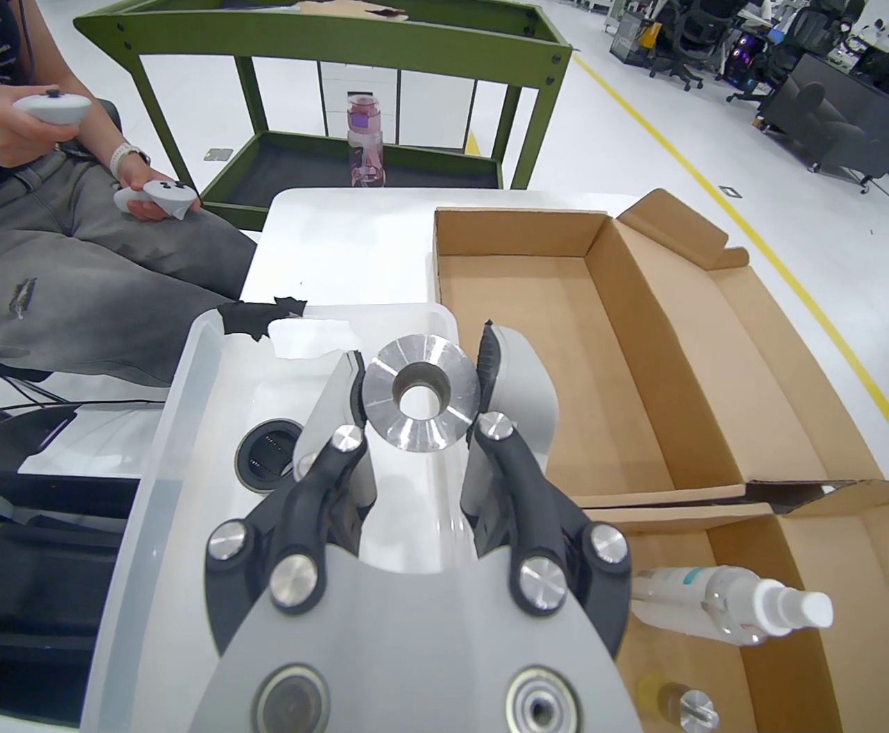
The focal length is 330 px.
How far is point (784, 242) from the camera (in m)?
1.605
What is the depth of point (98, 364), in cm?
45.5
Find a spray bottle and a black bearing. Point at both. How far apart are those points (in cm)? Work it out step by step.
Spray bottle: pixel (722, 601), depth ≈ 16.0 cm
Black bearing: pixel (267, 455), depth ≈ 23.1 cm
Offset across the image ≈ 27.7 cm
Depth offset = 23.1 − 16.0 = 7.1 cm
Distance = √(offset across the image² + depth offset²) = √(27.7² + 7.1²) = 28.6 cm
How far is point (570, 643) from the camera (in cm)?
5.0
